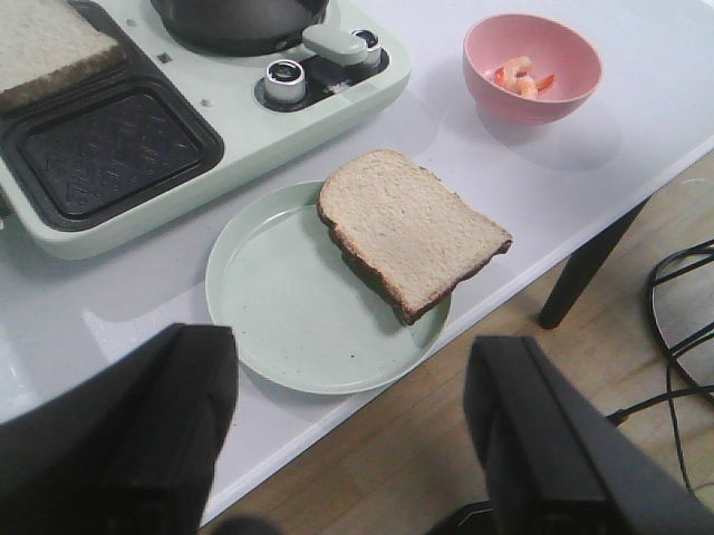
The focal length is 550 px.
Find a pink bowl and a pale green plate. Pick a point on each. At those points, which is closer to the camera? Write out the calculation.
Pink bowl: at (502, 38), depth ≈ 57.0 cm
Pale green plate: at (314, 329), depth ≈ 40.2 cm
Depths: 40.2 < 57.0
Closer to the camera: pale green plate
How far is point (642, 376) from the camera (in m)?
1.278
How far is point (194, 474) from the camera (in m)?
0.083
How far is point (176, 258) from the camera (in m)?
0.430
